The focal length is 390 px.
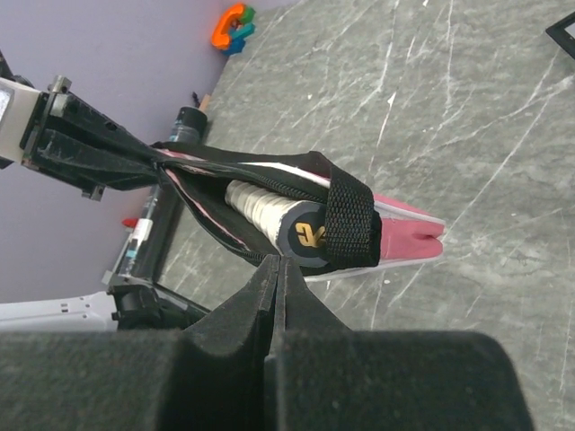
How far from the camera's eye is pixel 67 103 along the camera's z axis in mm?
314

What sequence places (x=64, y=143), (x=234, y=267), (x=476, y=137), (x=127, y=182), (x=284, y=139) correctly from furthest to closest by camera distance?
(x=284, y=139) > (x=234, y=267) > (x=476, y=137) > (x=127, y=182) > (x=64, y=143)

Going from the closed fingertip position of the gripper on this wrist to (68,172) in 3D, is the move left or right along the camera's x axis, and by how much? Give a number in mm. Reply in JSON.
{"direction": "left", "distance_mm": 186}

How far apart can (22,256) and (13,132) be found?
0.561m

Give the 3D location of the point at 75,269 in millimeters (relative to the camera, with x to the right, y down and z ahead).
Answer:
(-449, 115, 827)

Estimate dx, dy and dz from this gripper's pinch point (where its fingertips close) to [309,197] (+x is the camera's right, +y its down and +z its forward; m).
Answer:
(0.012, -0.026, 0.014)

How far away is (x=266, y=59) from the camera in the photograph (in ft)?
2.880

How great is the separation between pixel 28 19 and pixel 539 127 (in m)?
0.850

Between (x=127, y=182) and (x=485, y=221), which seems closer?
(x=127, y=182)

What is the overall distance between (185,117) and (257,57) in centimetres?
21.8

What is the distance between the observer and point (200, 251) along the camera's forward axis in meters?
0.759

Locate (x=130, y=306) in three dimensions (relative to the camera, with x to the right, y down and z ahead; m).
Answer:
(-0.233, 0.136, 0.583)

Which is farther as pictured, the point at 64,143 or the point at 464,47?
the point at 464,47

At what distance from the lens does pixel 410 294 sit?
0.485 metres

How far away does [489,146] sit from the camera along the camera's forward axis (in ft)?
1.630

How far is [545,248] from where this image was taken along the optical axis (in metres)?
0.416

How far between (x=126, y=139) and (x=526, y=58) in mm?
511

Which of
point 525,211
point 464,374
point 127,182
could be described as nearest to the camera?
point 464,374

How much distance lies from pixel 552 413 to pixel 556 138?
0.300 meters

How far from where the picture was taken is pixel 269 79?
843 millimetres

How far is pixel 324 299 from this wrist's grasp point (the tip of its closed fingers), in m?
0.423

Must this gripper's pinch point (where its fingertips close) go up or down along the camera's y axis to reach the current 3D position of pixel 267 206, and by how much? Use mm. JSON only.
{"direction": "up", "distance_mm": 22}

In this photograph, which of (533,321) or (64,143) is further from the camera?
(533,321)

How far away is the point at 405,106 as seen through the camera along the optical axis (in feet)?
1.965

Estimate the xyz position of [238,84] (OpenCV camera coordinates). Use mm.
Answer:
(-114, -304, 907)

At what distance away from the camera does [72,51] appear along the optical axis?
0.763 m

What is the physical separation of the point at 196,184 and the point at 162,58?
765 mm
